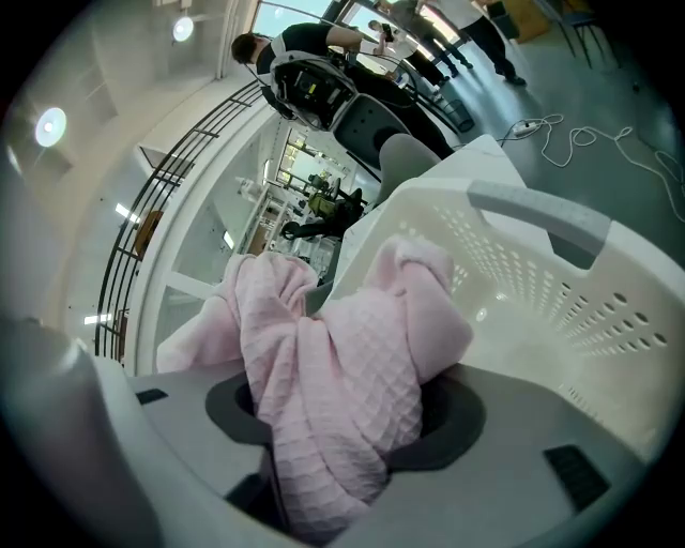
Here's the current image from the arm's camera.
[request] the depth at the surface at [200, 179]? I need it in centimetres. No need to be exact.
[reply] About 197 centimetres
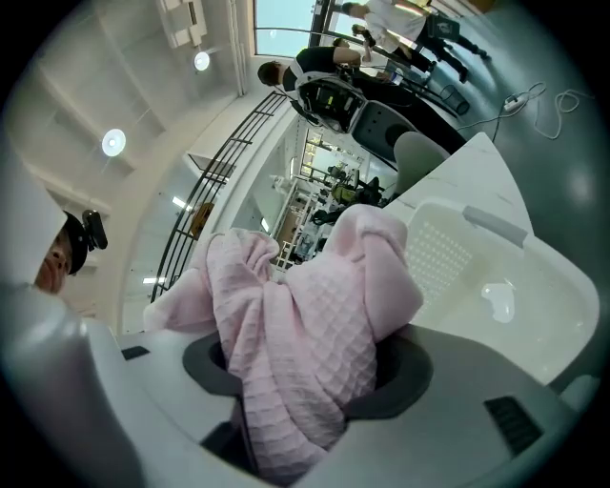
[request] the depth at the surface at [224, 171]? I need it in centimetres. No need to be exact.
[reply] About 313 centimetres
